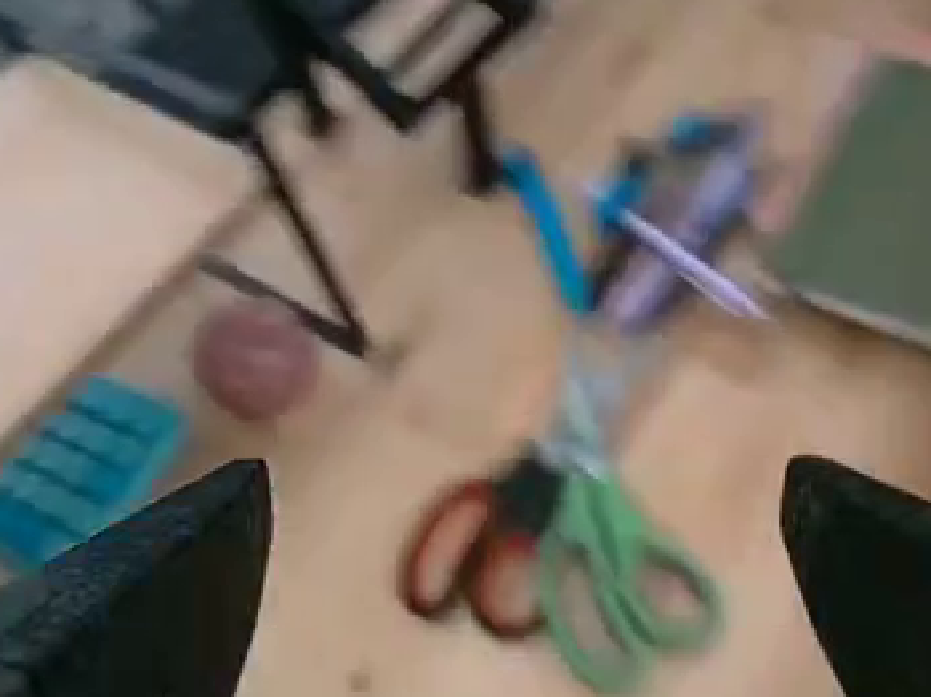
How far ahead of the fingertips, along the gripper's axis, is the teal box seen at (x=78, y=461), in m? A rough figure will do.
about 0.31 m

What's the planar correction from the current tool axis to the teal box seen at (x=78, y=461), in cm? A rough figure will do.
left by 21 cm, down by 16 cm

